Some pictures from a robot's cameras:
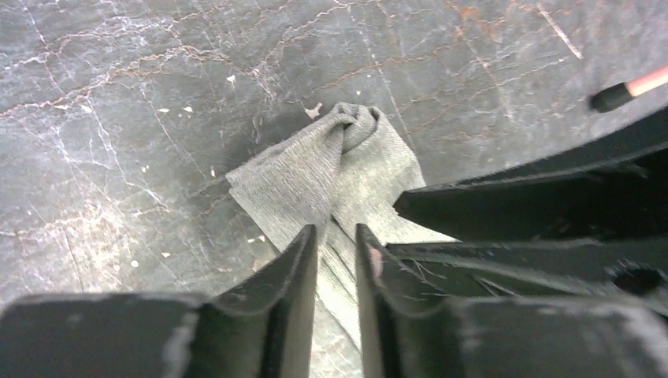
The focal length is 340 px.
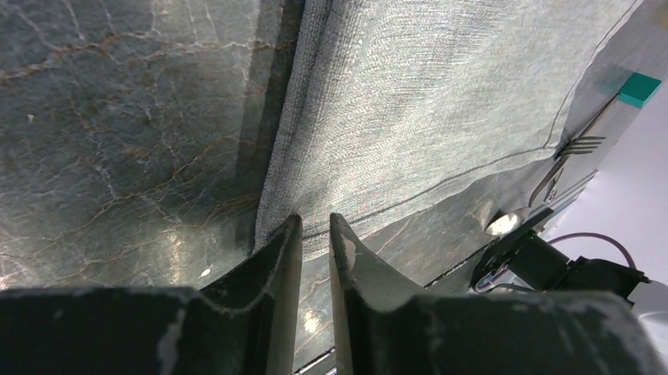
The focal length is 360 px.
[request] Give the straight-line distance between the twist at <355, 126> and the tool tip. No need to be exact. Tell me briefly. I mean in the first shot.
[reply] The twist at <355, 126> sits 5 centimetres from the gripper's fingertips.
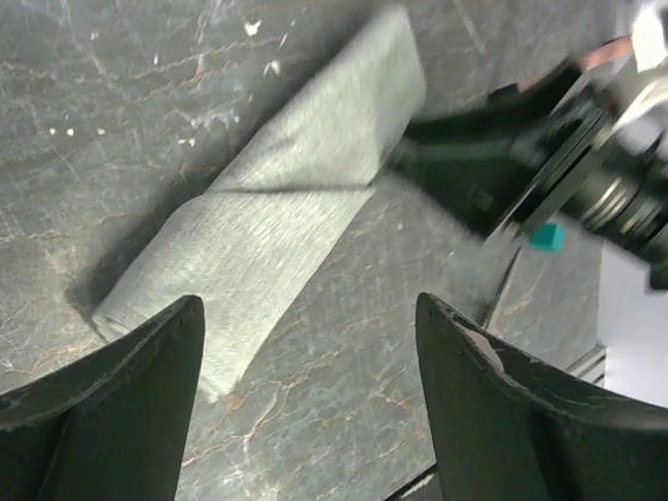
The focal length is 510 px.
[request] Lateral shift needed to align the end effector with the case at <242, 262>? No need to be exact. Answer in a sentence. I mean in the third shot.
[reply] Lining my fingers up with the case at <242, 262> takes a sideways move of 3 centimetres left.
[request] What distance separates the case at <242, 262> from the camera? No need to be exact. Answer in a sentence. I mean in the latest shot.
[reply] The distance from the camera to the case at <242, 262> is 26 centimetres.
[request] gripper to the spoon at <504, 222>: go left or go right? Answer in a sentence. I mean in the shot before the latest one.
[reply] To line up with the spoon at <504, 222>, the gripper must shift right.
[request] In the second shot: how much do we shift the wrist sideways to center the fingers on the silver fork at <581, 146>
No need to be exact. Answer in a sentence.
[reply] The off-center distance of the silver fork at <581, 146> from the gripper centerline is 30 centimetres right.
